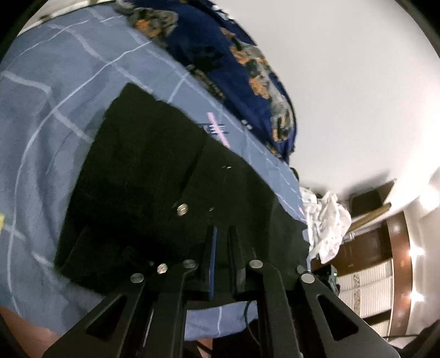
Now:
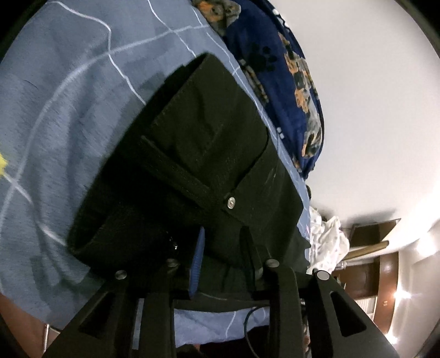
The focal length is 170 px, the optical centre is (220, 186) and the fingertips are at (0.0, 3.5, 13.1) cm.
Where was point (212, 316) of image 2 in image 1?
[193, 313]
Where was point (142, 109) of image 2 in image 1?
[90, 148]
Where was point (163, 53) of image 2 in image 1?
[101, 90]
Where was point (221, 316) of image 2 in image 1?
[203, 313]
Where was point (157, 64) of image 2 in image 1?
[97, 103]
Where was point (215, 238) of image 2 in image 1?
[175, 244]
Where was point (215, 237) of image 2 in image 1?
[175, 243]
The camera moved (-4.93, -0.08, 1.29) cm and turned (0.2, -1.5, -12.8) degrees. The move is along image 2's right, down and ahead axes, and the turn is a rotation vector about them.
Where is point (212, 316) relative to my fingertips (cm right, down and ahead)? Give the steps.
Same point in image 1: (193, 313)
Lens distortion: too large to triangulate
Depth by eye ≈ 14.1 cm
Right of the camera ≈ -0.8 cm
Down from the camera ≈ 13.7 cm
Offset = (right, down, depth) - fingertips = (-0.8, 13.7, 14.1) - (0.0, 3.5, 13.1) = (-0.8, 10.2, 1.0) cm
If I closed now, would that point be between the fingertips? no
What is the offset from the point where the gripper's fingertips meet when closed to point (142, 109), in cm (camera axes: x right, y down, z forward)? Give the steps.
Same point in image 1: (90, 148)
Lens distortion: too large to triangulate
Depth by eye ≈ 11.6 cm
Right of the camera ≈ -6.3 cm
Down from the camera ≈ -6.2 cm
Offset = (right, down, depth) - fingertips = (-6.3, -6.2, 11.6) - (0.0, 3.5, 13.1) = (-6.3, -9.7, -1.5) cm
If I closed now, would that point be between the fingertips? no
